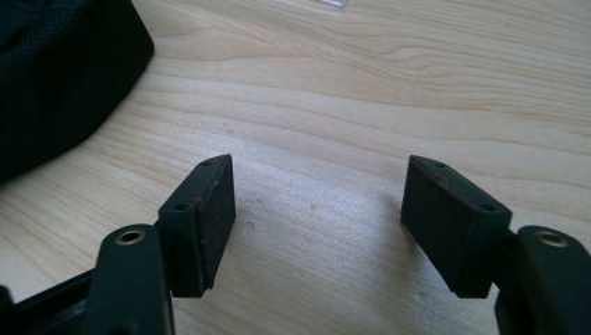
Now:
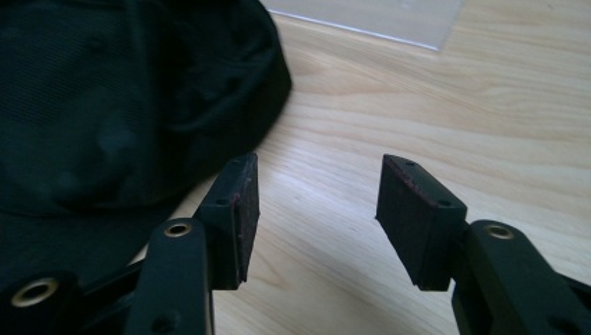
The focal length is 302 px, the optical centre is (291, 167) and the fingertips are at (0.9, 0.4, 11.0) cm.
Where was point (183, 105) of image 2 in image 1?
out of view
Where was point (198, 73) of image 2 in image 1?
out of view
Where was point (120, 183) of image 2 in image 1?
out of view
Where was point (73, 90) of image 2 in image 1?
out of view
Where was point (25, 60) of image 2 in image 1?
out of view
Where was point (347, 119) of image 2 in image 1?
[223, 91]
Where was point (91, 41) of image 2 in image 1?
out of view
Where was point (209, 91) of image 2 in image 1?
out of view
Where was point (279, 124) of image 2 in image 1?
[131, 102]
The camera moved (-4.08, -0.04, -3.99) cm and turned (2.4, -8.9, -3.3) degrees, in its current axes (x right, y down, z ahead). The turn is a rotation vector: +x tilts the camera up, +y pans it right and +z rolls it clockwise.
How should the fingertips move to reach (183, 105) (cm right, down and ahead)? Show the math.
Same point in image 1: out of view, so can't triangulate
Estimated depth ~ 13.7 cm
Right of the camera = (x - centre x) * depth / focal length = (183 - 291) * 13.7 / 302 = -4.9 cm
Down from the camera = (y - centre y) * depth / focal length = (105 - 167) * 13.7 / 302 = -2.8 cm
From the fingertips = (right, down, depth) - fingertips = (-4.9, -2.8, 13.7) - (0.9, 0.4, 11.0) = (-5.8, -3.2, 2.7) cm
Between the fingers? no
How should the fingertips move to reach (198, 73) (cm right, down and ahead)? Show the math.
Same point in image 1: out of view, so can't triangulate
Estimated depth ~ 15.5 cm
Right of the camera = (x - centre x) * depth / focal length = (198 - 291) * 15.5 / 302 = -4.8 cm
Down from the camera = (y - centre y) * depth / focal length = (73 - 167) * 15.5 / 302 = -4.8 cm
From the fingertips = (right, down, depth) - fingertips = (-4.8, -4.8, 15.5) - (0.9, 0.4, 11.0) = (-5.7, -5.2, 4.5) cm
Between the fingers? no
